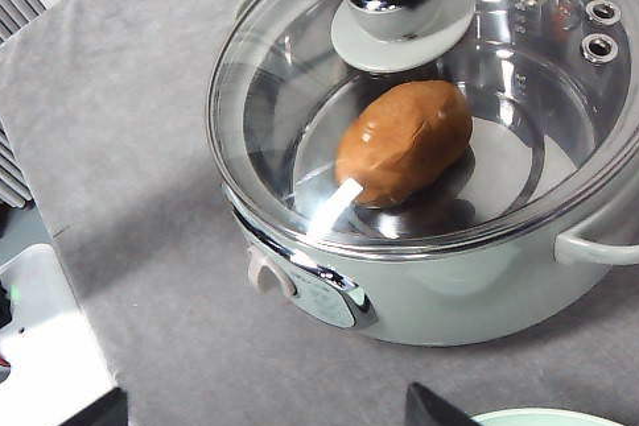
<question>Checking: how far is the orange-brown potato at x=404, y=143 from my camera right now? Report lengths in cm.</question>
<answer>34.3</answer>
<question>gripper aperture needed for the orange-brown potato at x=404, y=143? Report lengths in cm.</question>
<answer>8.1</answer>
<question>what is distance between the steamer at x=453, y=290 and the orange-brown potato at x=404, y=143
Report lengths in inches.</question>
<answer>3.8</answer>
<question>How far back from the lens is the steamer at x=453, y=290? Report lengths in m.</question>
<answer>0.295</answer>
